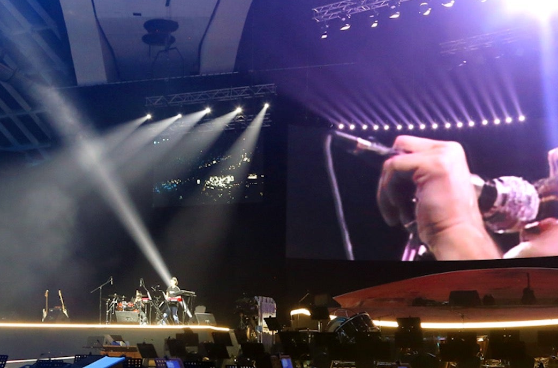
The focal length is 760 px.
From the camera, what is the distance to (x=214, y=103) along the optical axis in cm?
1878

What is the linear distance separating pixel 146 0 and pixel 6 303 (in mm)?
9691

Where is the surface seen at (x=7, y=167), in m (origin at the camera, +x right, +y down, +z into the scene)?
(-8.08, -0.51, 22.10)

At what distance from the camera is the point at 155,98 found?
61.9 ft

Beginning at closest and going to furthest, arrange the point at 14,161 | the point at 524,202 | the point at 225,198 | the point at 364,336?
the point at 364,336 < the point at 524,202 < the point at 225,198 < the point at 14,161

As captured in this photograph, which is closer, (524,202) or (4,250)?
(524,202)

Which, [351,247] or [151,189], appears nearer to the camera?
[351,247]

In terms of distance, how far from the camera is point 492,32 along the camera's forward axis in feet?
50.6

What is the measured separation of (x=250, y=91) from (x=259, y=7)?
1.90 m

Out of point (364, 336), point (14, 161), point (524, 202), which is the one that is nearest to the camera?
point (364, 336)

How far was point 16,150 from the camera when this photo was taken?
73.8 ft

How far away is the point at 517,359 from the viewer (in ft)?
28.9

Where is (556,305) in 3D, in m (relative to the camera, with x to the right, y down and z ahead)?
(5.13, 2.28, 14.62)

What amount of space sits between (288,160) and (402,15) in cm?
404

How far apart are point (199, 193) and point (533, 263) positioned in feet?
26.2

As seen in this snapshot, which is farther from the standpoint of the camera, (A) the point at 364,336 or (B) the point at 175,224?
(B) the point at 175,224

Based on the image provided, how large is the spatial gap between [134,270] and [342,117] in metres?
7.10

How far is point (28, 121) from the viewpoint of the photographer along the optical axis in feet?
72.0

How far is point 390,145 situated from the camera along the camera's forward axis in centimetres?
1716

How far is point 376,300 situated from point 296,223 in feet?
8.22

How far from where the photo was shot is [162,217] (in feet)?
65.7

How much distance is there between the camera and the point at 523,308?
14.8 meters

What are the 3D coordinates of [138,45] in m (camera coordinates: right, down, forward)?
(-3.50, -3.44, 18.99)
